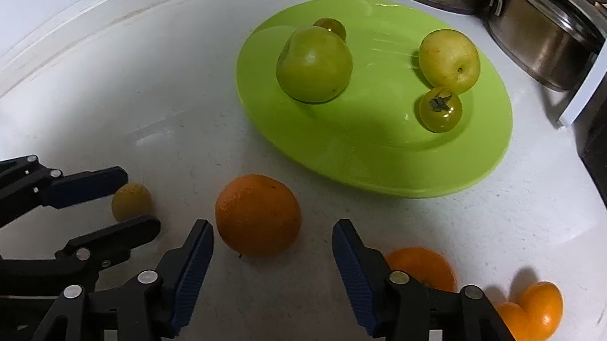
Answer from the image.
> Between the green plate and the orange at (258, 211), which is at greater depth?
green plate
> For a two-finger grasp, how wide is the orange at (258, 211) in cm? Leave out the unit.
3.8
